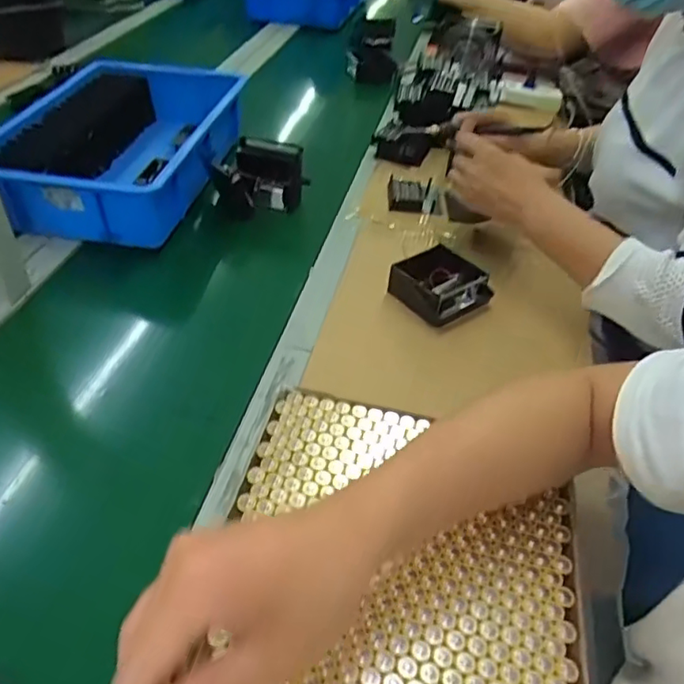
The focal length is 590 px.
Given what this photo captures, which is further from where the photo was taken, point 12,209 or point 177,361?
point 177,361

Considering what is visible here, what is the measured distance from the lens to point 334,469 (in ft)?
1.525

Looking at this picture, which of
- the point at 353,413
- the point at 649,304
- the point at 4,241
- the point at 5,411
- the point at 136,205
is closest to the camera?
the point at 353,413

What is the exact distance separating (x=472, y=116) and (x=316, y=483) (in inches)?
24.73

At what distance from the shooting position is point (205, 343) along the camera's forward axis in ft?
3.000

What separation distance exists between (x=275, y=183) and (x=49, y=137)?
32.8cm

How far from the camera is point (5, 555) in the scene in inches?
32.87

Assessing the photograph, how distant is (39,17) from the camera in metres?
1.243

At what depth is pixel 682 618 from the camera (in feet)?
0.985

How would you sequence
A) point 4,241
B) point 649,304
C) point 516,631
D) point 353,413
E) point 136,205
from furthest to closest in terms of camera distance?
1. point 136,205
2. point 4,241
3. point 649,304
4. point 353,413
5. point 516,631

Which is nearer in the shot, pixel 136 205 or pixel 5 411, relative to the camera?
pixel 136 205

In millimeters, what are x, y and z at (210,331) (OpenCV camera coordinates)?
(-205, -16, 915)

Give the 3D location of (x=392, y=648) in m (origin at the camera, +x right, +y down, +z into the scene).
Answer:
(0.032, 0.195, 0.369)

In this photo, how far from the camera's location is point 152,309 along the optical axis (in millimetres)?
878

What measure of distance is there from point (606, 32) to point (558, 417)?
3.950ft

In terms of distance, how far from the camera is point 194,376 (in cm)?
91.4

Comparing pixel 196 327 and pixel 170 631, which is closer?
pixel 170 631

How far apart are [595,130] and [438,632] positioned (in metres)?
0.830

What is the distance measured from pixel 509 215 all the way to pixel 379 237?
0.676 feet

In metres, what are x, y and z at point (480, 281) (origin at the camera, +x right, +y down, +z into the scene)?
(0.161, -0.071, 0.701)

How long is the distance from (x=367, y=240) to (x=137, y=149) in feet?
1.297

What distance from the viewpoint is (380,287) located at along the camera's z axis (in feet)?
2.933

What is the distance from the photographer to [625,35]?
1.286 m
